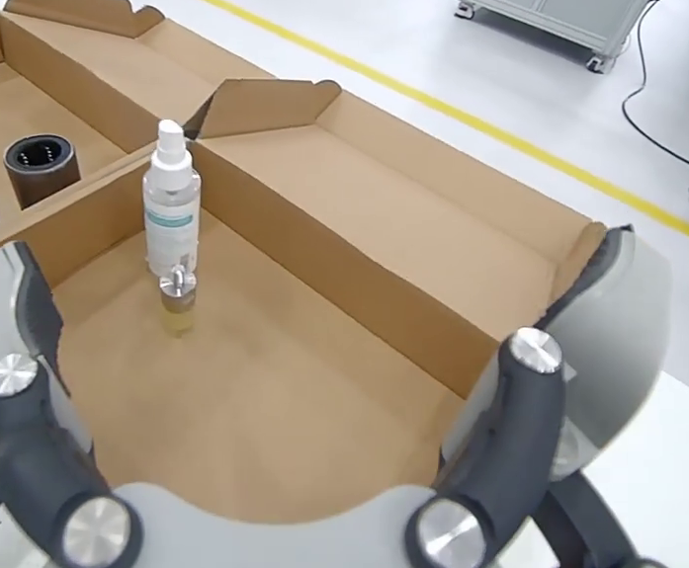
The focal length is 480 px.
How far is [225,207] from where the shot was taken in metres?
0.413

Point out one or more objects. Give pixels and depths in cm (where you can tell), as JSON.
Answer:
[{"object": "clear spray bottle", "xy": [170, 203]}, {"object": "small brass-coloured fitting", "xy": [177, 301], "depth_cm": 33.3}, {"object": "taller hollow sleeve", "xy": [42, 166], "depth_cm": 32.4}]

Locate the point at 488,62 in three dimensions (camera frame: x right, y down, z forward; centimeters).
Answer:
(74.2, -114.0, 239.6)

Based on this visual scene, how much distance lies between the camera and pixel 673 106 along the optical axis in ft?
8.348

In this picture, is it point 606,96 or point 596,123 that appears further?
point 606,96

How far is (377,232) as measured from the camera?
1.299 ft

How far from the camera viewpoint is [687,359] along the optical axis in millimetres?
1341

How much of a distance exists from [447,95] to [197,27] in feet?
3.808

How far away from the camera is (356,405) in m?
0.355

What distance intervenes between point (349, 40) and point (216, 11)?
666 mm

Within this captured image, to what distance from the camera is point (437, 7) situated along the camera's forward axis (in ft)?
9.346

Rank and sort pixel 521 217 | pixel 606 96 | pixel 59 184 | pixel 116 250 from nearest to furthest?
pixel 59 184 → pixel 116 250 → pixel 521 217 → pixel 606 96

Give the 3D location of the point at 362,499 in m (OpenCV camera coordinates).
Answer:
(0.008, 0.135, 0.318)

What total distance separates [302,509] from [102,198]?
260 mm

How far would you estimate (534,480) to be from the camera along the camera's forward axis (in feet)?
0.251

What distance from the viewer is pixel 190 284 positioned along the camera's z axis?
1.075 feet

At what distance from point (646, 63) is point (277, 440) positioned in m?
3.556

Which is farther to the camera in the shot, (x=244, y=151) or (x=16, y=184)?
(x=244, y=151)
